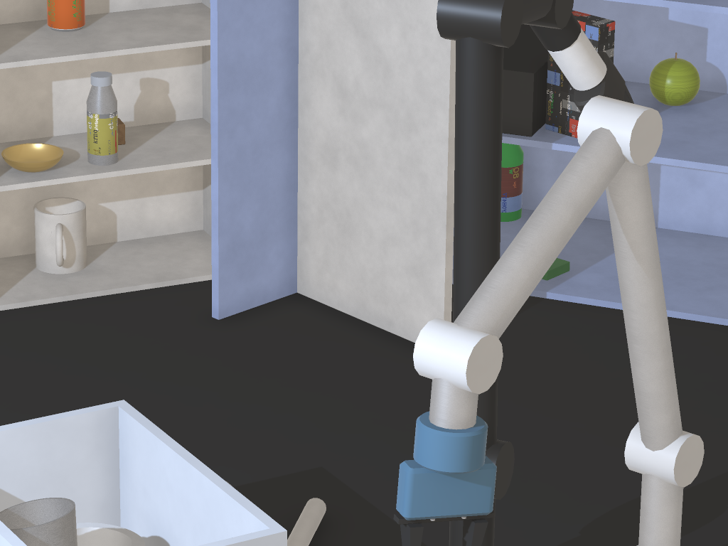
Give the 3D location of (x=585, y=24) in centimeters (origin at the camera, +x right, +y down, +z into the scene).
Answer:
(30.5, -34.3, 416.8)

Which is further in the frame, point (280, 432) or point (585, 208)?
point (280, 432)

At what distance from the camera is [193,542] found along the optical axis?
3266 millimetres

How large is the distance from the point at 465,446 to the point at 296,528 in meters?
0.557

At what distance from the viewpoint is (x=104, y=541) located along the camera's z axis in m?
3.336

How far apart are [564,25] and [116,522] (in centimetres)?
78.5

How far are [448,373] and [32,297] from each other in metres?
1.361

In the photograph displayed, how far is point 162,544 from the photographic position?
10.954 feet

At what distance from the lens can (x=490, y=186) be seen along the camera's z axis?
3.219m

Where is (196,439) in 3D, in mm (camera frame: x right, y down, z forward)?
(-212, 210, 3830)

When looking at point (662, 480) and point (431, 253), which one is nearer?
point (662, 480)

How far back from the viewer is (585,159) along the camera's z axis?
10.265ft

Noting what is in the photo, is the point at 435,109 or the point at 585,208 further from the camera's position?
the point at 435,109

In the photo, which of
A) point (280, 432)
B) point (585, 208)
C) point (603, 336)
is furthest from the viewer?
point (603, 336)

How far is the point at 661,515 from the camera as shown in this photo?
3.414m

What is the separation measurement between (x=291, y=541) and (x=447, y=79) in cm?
74.6

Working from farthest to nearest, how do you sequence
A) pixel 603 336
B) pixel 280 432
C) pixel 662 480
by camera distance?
pixel 603 336
pixel 280 432
pixel 662 480

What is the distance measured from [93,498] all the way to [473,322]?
1.948 feet

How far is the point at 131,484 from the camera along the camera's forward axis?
338.5 centimetres

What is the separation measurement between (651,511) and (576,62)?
562 mm

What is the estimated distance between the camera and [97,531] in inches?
131.22

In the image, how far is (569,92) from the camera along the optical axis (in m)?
4.219

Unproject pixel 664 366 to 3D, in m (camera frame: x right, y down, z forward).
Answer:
(0.330, 0.103, 3.320)
